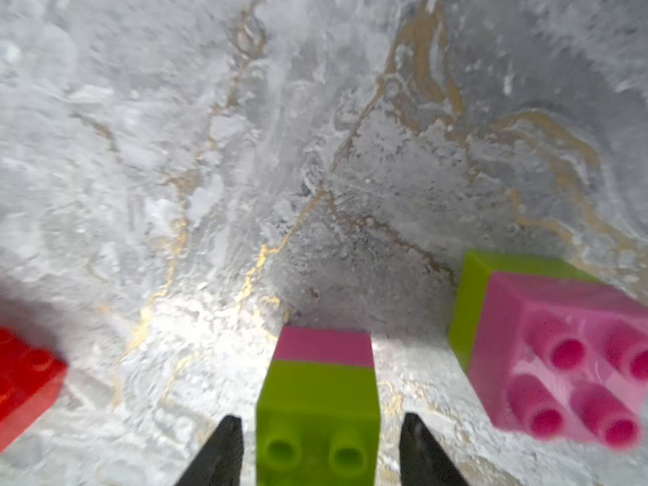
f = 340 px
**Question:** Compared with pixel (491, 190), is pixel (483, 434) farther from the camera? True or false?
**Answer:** true

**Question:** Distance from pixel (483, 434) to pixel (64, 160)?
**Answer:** about 172 millimetres

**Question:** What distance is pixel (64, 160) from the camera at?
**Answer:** about 110 millimetres

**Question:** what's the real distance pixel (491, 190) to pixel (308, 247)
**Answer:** about 60 millimetres

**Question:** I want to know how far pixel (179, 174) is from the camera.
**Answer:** about 109 millimetres

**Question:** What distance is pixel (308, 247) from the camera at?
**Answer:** about 113 millimetres

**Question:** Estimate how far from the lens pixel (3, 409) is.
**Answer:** about 107 millimetres

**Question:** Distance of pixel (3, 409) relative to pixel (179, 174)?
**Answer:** about 89 millimetres

